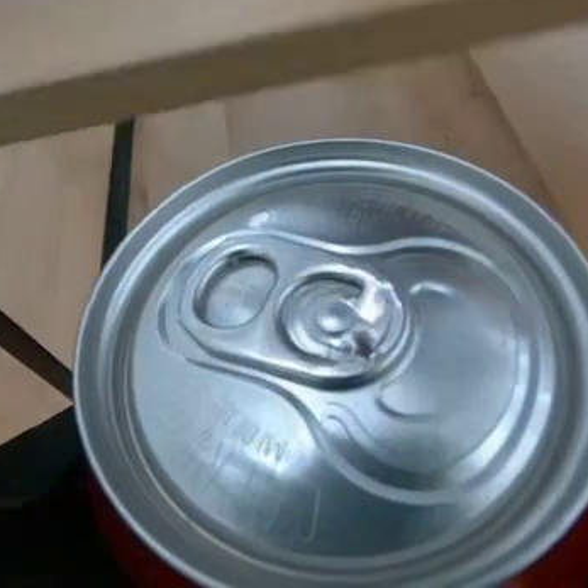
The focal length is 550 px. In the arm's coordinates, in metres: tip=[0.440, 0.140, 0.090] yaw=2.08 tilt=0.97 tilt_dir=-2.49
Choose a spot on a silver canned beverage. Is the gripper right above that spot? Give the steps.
Silver canned beverage: pixel (351, 360)
Spot straight below the gripper: (340, 377)
Offset right in the image ≈ 0.006 m
Offset up in the image ≈ -0.017 m, after correcting for the viewing angle (in raw pixels, the point is above the landing spot)
Image right, in the arm's axes = (cos(yaw), sin(yaw)) = (cos(2.08), sin(2.08)) = (-0.487, 0.873)
Image up, in the arm's axes = (-sin(yaw), cos(yaw)) = (-0.873, -0.487)
Move = offset right × image right + offset up × image up = 0.006 × (-0.487, 0.873) + (-0.017) × (-0.873, -0.487) = (0.012, 0.014) m
Target = tip + move = (0.440, 0.140) + (0.012, 0.014) = (0.452, 0.154) m
Length of the move = √(0.012² + 0.014²) = 0.018 m
Lined up (within 0.02 m)? 0.018 < 0.02, so yes
